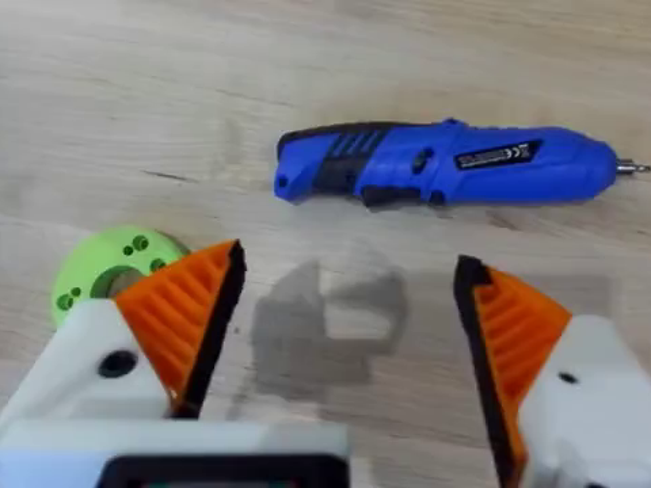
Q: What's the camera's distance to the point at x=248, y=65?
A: roughly 34.7 cm
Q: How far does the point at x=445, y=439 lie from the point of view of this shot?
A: roughly 30.0 cm
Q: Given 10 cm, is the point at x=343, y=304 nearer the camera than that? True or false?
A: false
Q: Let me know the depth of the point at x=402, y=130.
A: roughly 29.3 cm
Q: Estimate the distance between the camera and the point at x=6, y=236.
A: roughly 34.0 cm
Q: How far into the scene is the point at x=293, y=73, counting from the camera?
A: roughly 34.4 cm
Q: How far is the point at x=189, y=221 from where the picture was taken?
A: roughly 33.2 cm
